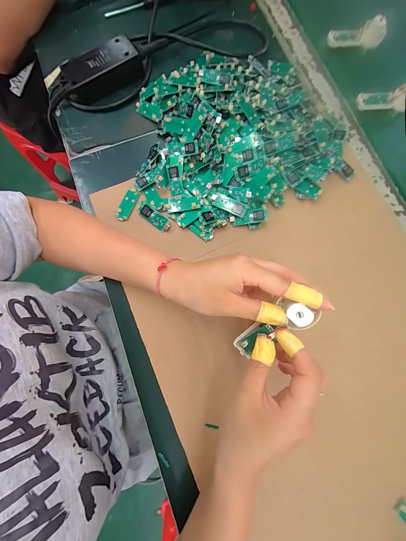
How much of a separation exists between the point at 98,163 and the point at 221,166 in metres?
0.193

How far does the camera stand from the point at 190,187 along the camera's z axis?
1.029 feet

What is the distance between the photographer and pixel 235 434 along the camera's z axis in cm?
17.1

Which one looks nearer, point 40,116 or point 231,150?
point 231,150

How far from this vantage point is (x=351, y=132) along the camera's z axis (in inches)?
13.01

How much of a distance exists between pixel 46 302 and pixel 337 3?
1.793m

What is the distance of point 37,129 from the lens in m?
0.569

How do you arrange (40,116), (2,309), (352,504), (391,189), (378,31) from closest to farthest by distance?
1. (2,309)
2. (352,504)
3. (391,189)
4. (378,31)
5. (40,116)

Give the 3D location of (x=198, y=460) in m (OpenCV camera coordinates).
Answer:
(-0.005, 0.221, 0.244)

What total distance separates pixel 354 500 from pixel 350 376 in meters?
0.133

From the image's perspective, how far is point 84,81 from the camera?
1.010 feet

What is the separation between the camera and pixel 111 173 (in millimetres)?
341

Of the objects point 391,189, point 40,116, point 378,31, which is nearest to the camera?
point 391,189

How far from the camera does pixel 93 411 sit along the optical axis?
0.254 m

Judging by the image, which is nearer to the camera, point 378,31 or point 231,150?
point 231,150

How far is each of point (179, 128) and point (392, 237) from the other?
351 millimetres

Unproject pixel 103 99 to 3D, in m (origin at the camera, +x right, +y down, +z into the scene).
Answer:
(-0.158, -0.272, 0.332)

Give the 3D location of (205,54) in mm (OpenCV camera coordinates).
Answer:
(3, -351, 340)

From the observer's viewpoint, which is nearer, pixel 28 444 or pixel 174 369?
pixel 28 444

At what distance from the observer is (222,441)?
17.6 centimetres

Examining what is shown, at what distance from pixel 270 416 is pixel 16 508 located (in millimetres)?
190

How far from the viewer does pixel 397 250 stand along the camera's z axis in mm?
302

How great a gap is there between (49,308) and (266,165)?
1.061ft
